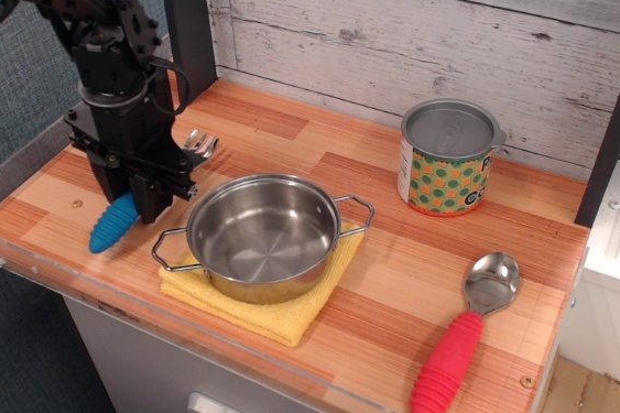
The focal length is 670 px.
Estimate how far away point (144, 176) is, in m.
0.438
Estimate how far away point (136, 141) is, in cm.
42.5
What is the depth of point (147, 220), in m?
0.475
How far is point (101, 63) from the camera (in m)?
0.379
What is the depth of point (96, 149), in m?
0.452
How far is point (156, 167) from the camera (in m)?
0.438
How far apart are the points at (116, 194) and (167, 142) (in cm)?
6.7
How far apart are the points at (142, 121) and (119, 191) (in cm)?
7.5
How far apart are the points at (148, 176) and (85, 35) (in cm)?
9.8
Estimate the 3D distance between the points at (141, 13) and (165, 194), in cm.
14.1
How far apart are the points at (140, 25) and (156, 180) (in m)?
0.105
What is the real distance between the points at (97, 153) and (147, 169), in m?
0.038
